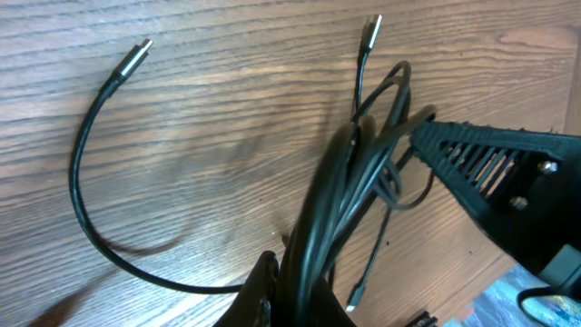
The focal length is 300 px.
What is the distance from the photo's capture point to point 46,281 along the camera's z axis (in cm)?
18.4

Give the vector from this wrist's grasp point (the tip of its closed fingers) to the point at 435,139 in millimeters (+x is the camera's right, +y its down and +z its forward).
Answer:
(83, -48, 71)

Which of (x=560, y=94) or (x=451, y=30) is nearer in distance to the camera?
(x=451, y=30)

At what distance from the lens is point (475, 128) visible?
15.7 centimetres

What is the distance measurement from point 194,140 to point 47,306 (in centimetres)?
14.1

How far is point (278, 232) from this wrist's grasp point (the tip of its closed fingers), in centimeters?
17.6

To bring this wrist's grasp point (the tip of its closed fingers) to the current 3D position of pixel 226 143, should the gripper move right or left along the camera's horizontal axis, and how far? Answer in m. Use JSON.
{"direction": "left", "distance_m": 0.048}

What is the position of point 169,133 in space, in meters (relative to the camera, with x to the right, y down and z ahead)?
(-0.084, -0.021, 0.203)

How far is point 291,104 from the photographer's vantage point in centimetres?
24.7

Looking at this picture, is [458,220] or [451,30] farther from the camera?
[458,220]

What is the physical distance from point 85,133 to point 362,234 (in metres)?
0.271

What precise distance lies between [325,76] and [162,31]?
133 mm

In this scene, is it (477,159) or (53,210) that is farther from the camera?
(53,210)

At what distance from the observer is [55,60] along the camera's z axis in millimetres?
164

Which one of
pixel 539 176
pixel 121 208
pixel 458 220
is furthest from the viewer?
pixel 458 220

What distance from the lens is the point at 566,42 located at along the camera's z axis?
1.588 feet

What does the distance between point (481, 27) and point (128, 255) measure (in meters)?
0.446

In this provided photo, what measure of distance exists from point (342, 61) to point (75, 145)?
0.212 meters

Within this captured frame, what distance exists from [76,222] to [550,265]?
251 mm

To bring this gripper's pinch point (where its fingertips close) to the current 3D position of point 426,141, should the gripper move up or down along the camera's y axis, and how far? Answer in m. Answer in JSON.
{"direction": "up", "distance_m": 0.047}

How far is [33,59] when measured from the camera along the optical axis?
0.523 feet

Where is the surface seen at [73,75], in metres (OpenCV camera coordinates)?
(-0.127, -0.051, 0.169)

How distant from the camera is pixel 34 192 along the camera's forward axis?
172 mm

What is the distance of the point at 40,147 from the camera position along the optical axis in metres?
0.169

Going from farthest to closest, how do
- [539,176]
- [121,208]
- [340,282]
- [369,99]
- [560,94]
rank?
[560,94] > [340,282] > [369,99] > [121,208] > [539,176]

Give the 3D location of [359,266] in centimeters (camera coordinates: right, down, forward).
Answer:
(7.8, 11.7, 33.7)

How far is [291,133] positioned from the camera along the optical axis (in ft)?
0.830
